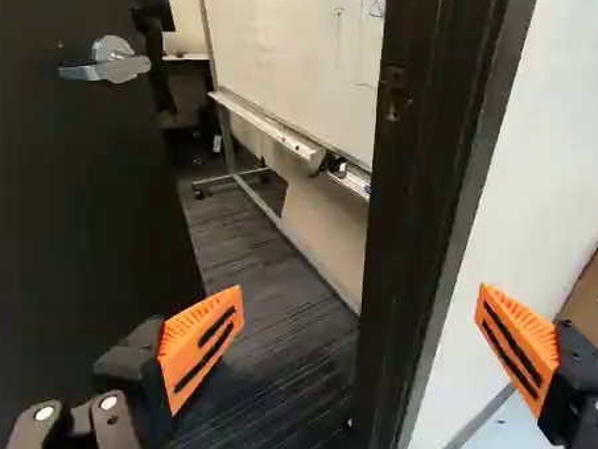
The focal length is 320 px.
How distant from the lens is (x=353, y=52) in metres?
0.772

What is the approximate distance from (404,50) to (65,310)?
2.306 ft

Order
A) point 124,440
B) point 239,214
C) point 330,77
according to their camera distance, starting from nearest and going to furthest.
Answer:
1. point 124,440
2. point 330,77
3. point 239,214

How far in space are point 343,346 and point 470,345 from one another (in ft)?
2.460

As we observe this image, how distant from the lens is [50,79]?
1.718ft

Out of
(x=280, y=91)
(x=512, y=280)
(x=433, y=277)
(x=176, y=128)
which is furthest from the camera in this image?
(x=176, y=128)

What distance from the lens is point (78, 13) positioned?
531 mm

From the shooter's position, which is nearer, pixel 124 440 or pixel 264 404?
pixel 124 440

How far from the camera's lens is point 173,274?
86.7 cm

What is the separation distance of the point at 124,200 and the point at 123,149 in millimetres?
99

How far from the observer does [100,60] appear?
559 millimetres

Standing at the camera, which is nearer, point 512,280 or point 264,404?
point 512,280

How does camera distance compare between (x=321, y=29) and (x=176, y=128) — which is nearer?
(x=321, y=29)

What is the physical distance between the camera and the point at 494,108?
24.4 centimetres

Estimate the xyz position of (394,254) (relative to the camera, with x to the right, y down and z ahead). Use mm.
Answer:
(122, 38, 393)

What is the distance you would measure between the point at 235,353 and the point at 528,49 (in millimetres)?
1260

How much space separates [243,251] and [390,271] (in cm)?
143.1

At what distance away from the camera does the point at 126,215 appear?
70.3cm

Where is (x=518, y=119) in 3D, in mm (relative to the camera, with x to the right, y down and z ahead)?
(221, -107, 289)

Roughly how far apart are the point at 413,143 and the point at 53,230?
1.946ft

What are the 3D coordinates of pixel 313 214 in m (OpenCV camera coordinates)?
(0.077, -0.052, 1.593)

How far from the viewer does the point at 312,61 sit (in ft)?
3.159

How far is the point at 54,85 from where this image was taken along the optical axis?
0.530m
